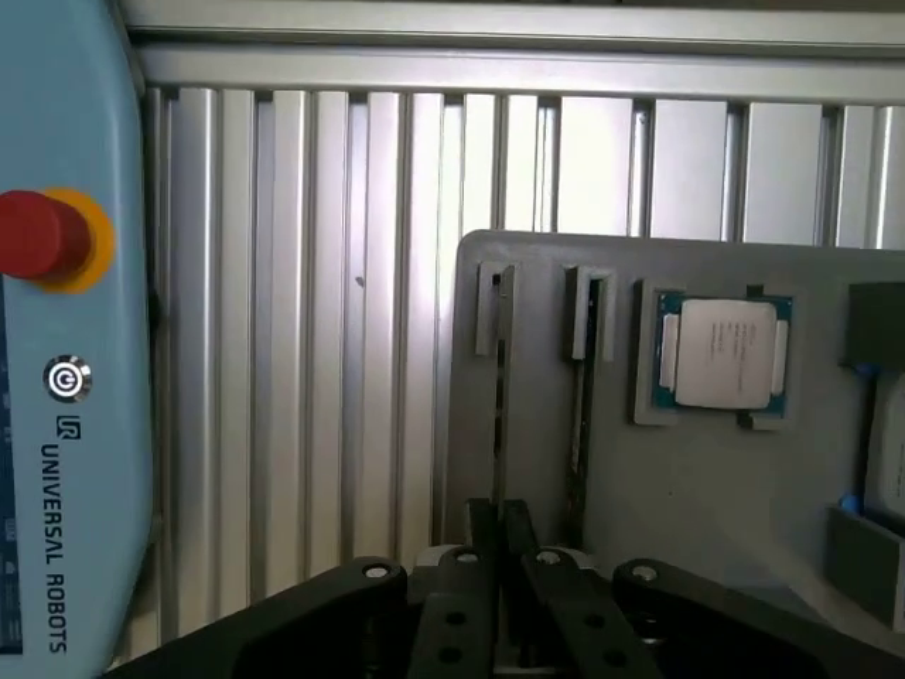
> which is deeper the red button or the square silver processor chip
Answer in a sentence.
I'd go with the square silver processor chip.
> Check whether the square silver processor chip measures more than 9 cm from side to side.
nope
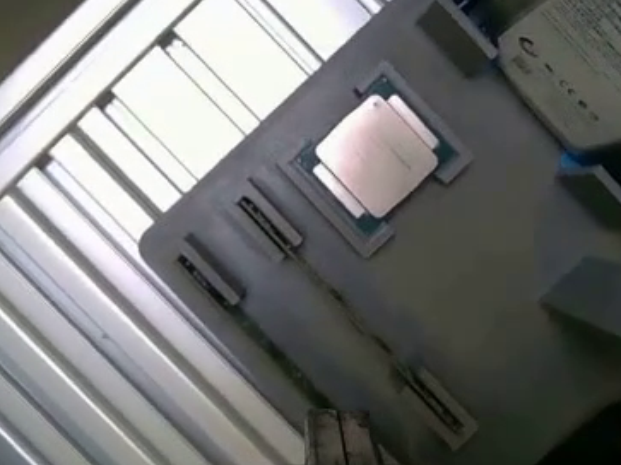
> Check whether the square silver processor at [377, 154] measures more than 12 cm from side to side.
nope
